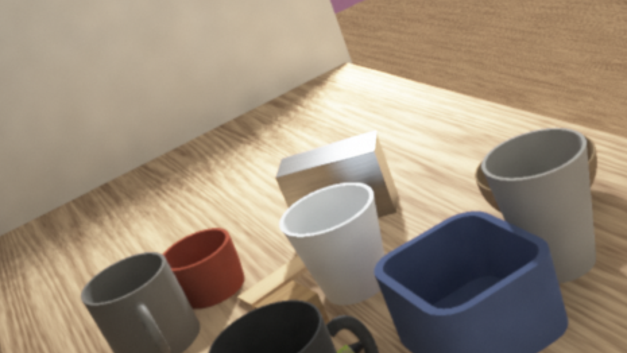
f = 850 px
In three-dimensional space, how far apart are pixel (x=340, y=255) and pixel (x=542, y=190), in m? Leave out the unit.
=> 0.19
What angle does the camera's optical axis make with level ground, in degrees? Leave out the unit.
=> 22
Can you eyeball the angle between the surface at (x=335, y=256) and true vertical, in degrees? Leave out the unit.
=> 9
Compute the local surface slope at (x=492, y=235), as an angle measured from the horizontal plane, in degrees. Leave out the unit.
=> 90
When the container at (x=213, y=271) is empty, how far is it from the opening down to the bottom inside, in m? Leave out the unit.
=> 0.05
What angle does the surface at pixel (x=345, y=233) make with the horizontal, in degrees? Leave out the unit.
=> 82
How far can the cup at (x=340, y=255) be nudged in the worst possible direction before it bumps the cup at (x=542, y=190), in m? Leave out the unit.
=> 0.11
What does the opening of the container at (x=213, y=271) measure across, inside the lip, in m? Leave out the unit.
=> 0.07
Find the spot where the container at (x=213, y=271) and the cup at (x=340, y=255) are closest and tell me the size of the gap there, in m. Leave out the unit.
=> 0.09
